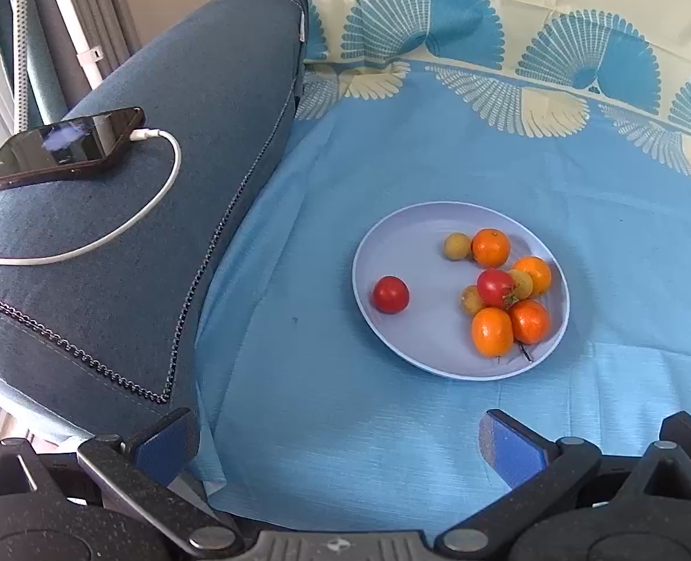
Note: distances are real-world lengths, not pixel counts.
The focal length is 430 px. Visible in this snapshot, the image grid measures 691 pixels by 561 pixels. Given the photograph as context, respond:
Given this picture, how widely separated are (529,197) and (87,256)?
0.436 meters

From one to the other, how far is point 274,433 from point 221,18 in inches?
19.89

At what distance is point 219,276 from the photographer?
38.3cm

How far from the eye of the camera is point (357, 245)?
41.5 centimetres

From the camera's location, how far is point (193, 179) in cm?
33.5

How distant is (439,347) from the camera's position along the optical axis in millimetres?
339

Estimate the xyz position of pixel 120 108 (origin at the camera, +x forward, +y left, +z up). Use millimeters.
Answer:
(319, 195, 154)

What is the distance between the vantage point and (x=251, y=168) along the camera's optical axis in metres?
0.448

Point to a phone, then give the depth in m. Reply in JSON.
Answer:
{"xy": [62, 148], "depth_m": 0.270}

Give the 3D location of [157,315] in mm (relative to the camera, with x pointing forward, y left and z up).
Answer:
(290, 135, -24)

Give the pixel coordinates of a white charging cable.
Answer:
(123, 223)

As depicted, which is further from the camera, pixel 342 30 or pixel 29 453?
pixel 342 30

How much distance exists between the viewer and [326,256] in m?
0.407

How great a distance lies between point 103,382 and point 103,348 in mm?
21

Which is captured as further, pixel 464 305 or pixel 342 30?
pixel 342 30

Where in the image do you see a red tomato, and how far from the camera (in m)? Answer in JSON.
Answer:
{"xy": [494, 287], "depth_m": 0.322}

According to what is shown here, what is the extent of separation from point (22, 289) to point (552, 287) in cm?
40.9

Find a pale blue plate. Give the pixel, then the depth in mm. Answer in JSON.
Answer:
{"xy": [412, 246], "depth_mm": 399}

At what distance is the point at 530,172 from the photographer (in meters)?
0.479

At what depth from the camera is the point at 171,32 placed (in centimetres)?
45.0

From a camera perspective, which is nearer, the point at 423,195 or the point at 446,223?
the point at 446,223
